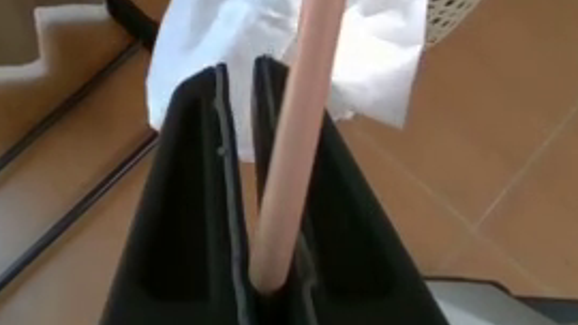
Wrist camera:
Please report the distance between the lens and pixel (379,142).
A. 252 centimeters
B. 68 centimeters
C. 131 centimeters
C.
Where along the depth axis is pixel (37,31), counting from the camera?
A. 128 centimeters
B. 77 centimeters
A.
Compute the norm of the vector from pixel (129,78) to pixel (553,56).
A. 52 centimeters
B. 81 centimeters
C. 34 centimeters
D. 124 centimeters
B.
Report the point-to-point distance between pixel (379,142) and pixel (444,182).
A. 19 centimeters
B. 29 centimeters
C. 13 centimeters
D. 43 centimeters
C.
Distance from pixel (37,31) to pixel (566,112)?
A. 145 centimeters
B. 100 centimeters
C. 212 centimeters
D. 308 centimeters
B.
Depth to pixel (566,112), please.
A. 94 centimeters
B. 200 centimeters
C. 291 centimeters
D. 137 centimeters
D.
